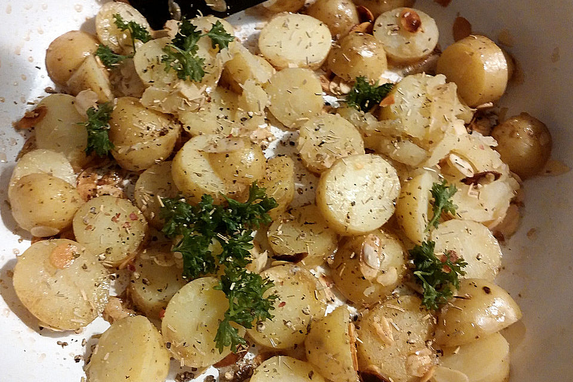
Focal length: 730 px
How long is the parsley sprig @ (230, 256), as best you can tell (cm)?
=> Roughly 7.1 cm at its longest.
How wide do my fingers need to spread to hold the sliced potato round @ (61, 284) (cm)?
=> Something like 4.5 cm.
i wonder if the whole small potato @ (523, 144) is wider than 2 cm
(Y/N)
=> Y.
